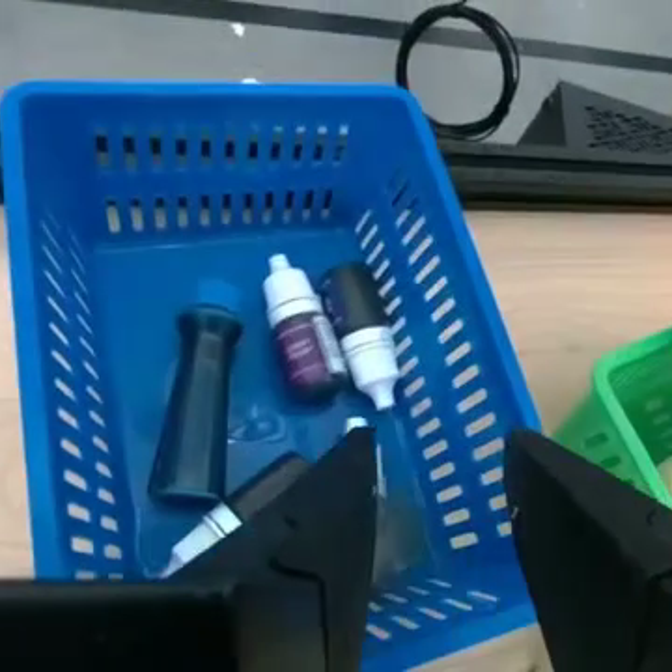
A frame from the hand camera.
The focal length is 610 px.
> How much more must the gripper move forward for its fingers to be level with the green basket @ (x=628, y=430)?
Ignoring sideways offset, the green basket is ahead of the fingertips along the tool axis by 4.4 centimeters.
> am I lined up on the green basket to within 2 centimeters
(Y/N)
N
